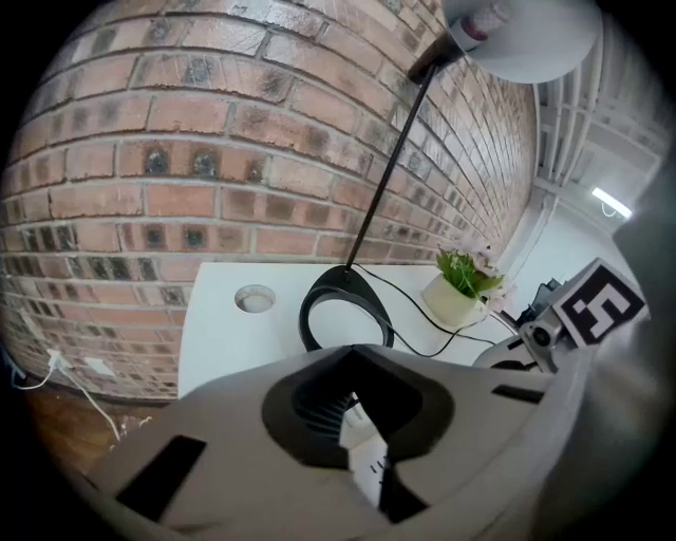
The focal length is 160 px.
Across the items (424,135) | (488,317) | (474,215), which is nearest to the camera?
(424,135)

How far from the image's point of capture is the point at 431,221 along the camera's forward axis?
0.487 m

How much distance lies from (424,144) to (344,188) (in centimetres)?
23.2

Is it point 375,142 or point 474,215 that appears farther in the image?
point 474,215

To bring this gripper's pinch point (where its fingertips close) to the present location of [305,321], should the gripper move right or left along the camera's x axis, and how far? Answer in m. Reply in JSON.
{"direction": "left", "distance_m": 0.063}

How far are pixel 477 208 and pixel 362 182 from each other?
719 mm

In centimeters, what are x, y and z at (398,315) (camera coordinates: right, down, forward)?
(9.5, 9.6, 29.1)

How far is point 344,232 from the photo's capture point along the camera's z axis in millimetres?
342

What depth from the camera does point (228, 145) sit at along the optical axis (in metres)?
0.152

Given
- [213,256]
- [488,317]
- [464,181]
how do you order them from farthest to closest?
1. [464,181]
2. [488,317]
3. [213,256]

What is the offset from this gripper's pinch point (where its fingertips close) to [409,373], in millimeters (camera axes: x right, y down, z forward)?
(19, -4, -48)

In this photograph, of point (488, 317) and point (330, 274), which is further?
point (488, 317)

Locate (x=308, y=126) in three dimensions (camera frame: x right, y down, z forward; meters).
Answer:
(-0.060, -0.208, 0.189)

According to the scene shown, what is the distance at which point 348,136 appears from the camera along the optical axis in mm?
225

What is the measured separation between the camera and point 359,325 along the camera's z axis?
0.232m

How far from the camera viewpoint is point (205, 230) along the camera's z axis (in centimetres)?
19.6

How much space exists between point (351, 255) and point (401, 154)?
245mm

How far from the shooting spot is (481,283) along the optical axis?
0.266 meters

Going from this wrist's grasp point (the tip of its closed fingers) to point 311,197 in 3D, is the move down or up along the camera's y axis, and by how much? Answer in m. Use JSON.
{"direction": "up", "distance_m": 0.172}

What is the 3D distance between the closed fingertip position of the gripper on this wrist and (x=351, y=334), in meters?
0.113

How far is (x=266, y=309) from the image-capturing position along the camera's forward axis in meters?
0.201

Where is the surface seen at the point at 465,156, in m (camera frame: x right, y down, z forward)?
(0.380, -0.356, 0.392)

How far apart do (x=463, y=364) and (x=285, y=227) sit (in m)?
0.405

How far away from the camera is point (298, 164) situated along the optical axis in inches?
8.56

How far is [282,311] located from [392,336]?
16.1cm

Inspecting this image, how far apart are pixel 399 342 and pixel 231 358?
0.225 metres

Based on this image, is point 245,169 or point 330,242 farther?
point 330,242
